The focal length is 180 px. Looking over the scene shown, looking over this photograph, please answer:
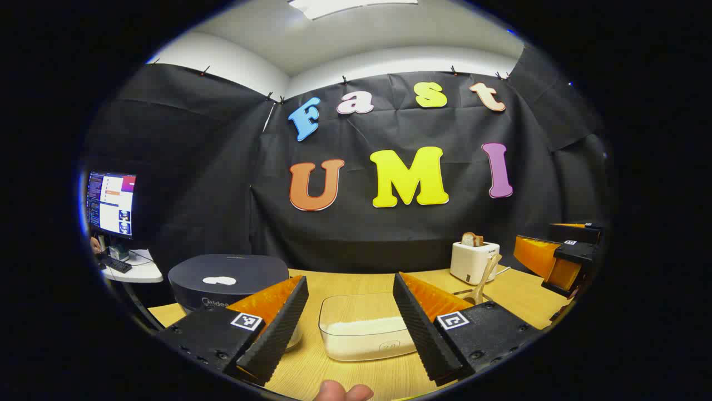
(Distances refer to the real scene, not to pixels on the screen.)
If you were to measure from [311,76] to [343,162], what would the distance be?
124.3 centimetres

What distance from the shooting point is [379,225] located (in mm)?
714

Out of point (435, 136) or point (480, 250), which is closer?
point (480, 250)

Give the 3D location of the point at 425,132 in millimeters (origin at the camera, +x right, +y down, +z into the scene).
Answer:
(316, -353, 686)

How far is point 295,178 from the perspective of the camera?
0.870 meters

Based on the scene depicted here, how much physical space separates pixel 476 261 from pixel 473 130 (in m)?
0.618

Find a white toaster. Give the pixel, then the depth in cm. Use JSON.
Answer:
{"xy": [474, 262], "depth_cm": 44.3}

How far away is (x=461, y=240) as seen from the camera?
55.7 centimetres

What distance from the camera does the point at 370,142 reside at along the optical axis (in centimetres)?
77.0

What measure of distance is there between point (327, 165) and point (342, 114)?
0.341 m

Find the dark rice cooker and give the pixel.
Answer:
(229, 278)

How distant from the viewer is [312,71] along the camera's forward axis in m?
1.252

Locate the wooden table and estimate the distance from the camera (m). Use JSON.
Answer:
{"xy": [345, 281], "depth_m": 0.628}

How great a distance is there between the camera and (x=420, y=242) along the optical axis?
668 mm

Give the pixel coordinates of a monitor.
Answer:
(110,203)

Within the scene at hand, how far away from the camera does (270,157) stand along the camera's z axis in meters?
0.932

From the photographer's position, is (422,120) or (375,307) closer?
(375,307)

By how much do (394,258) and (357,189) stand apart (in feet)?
1.231

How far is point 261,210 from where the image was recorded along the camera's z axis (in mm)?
875

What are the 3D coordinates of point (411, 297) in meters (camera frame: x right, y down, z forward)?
(0.040, 0.075, 0.102)

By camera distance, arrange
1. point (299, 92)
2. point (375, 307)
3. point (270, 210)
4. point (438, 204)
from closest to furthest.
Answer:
point (375, 307) < point (438, 204) < point (270, 210) < point (299, 92)
